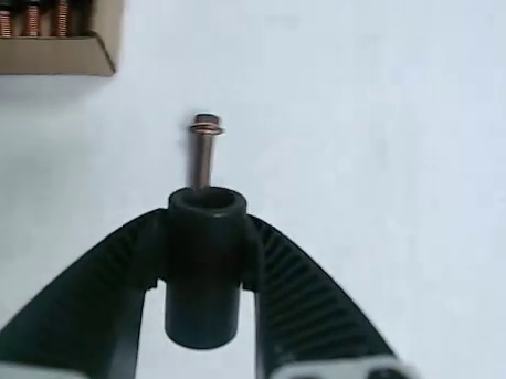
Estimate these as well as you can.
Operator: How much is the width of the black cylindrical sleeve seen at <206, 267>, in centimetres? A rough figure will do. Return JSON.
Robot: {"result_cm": 2}
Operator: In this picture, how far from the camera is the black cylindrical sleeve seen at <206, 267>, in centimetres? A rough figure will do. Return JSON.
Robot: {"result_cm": 12}
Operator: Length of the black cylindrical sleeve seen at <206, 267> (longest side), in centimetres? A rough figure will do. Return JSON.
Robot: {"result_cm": 4}
